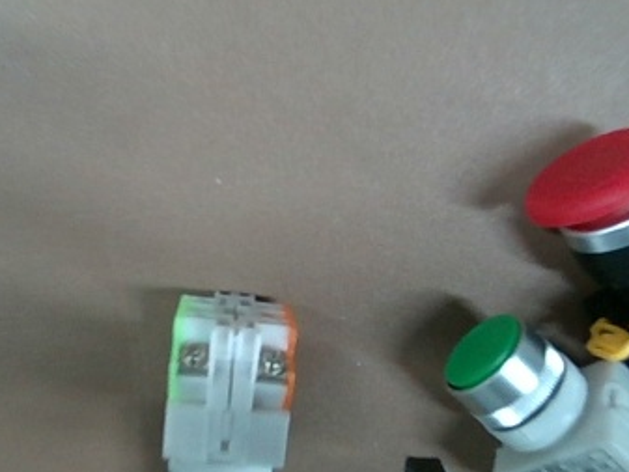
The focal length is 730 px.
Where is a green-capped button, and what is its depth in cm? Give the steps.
Position in the image: (489, 342)
Edges: (449, 385), (516, 318)
Apparent size = √((516 - 449)² + (385 - 318)²) = 95 px
Real size ≈ 2.4 cm
Depth = focal length × real size / apparent size = 730 × 2.4 / 95 = 18.4 cm
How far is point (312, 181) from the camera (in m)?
0.20
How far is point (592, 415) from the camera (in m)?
0.18
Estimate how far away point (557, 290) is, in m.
0.21
